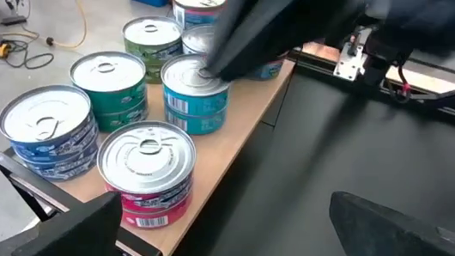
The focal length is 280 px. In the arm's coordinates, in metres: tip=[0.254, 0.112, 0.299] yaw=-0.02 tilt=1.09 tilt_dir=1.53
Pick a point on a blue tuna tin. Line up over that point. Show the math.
Blue tuna tin: pixel (197, 124)
Where the gripper would land: below the image
Error right in the image ≈ -0.011 m
Error up in the image ≈ 0.196 m
Image right, in the arm's axes = (cos(yaw), sin(yaw)) = (cos(-0.02), sin(-0.02)) = (1.000, -0.020)
Image up, in the arm's axes = (-sin(yaw), cos(yaw)) = (0.020, 1.000)
Move = error right * image right + error up * image up = -0.011 * (1.000, -0.020) + 0.196 * (0.020, 1.000) = (-0.007, 0.196) m
Goal = tip + move = (0.254, 0.112) + (-0.007, 0.196) = (0.247, 0.308) m
Distance to move = sqrt((-0.007)^2 + 0.196^2) = 0.196 m
Already lined up (within 0.02 m)? 0.196 >= 0.02, so no
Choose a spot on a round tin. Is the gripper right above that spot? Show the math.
Round tin: pixel (198, 34)
Where the gripper would land: below the image
Error right in the image ≈ -0.013 m
Error up in the image ≈ 0.332 m
Image right, in the arm's axes = (cos(yaw), sin(yaw)) = (cos(-0.02), sin(-0.02)) = (1.000, -0.020)
Image up, in the arm's axes = (-sin(yaw), cos(yaw)) = (0.020, 1.000)
Move = error right * image right + error up * image up = -0.013 * (1.000, -0.020) + 0.332 * (0.020, 1.000) = (-0.006, 0.332) m
Goal = tip + move = (0.254, 0.112) + (-0.006, 0.332) = (0.248, 0.444) m
Distance to move = sqrt((-0.006)^2 + 0.332^2) = 0.332 m
Lined up (within 0.02 m)? 0.332 >= 0.02, so no
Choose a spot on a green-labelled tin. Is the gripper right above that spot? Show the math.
Green-labelled tin: pixel (153, 32)
Where the gripper would land: below the image
Error right in the image ≈ -0.077 m
Error up in the image ≈ 0.331 m
Image right, in the arm's axes = (cos(yaw), sin(yaw)) = (cos(-0.02), sin(-0.02)) = (1.000, -0.020)
Image up, in the arm's axes = (-sin(yaw), cos(yaw)) = (0.020, 1.000)
Move = error right * image right + error up * image up = -0.077 * (1.000, -0.020) + 0.331 * (0.020, 1.000) = (-0.070, 0.333) m
Goal = tip + move = (0.254, 0.112) + (-0.070, 0.333) = (0.184, 0.445) m
Distance to move = sqrt((-0.070)^2 + 0.333^2) = 0.340 m
Lined up (within 0.02 m)? 0.340 >= 0.02, so no
